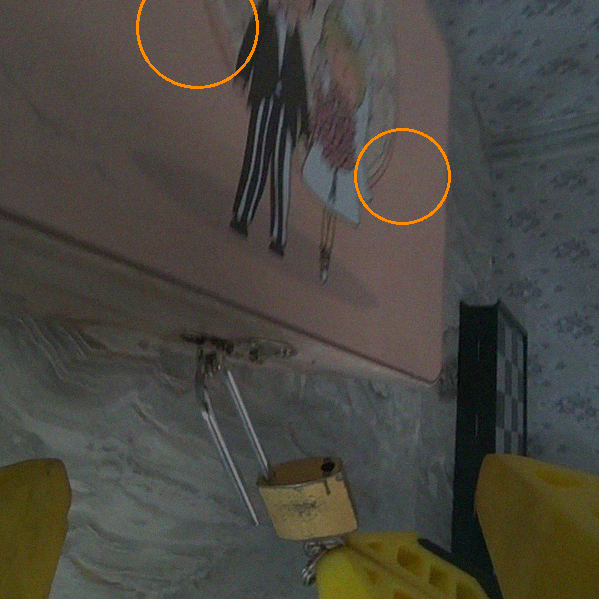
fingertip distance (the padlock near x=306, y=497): 7.2 centimeters
